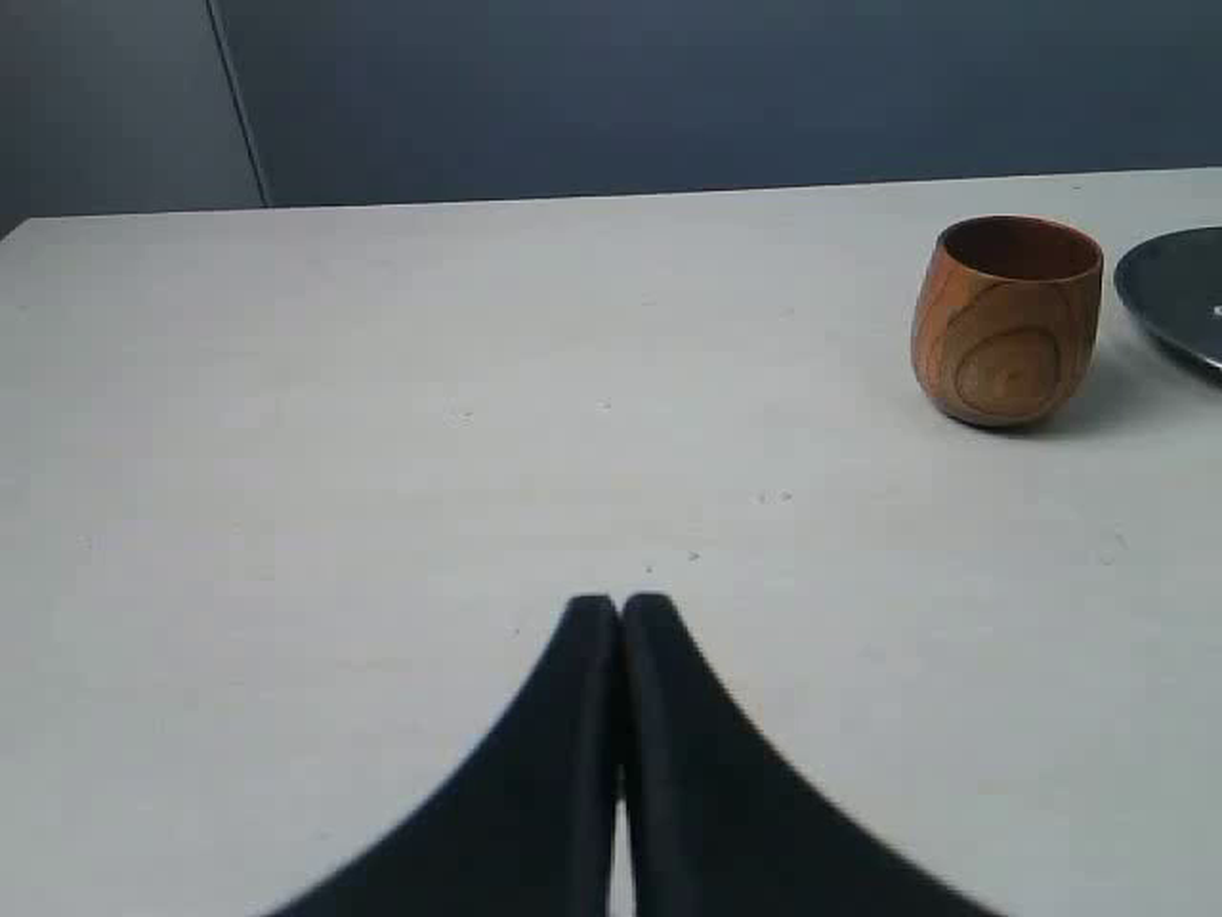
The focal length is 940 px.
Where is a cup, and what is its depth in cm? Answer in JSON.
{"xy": [1007, 306], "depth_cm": 38.2}
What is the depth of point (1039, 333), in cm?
38.5
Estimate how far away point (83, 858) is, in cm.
27.5
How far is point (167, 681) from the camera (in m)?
0.33
